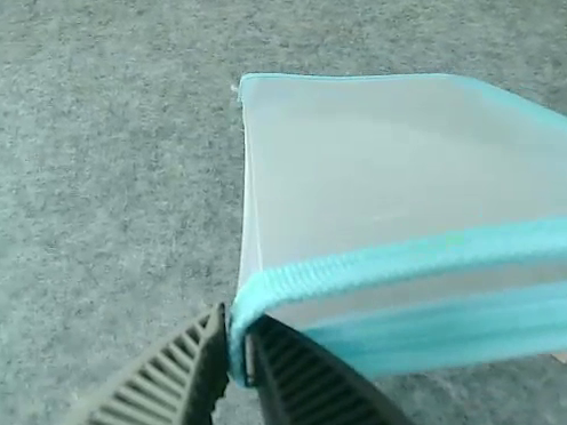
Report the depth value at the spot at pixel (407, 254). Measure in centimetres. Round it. 12
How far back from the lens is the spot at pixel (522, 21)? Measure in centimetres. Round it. 30
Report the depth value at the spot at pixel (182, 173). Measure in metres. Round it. 0.25
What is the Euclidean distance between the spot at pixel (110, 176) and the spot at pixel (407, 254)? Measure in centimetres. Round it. 17
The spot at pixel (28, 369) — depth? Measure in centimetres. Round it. 21
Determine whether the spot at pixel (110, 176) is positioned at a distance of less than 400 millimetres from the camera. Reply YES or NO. YES
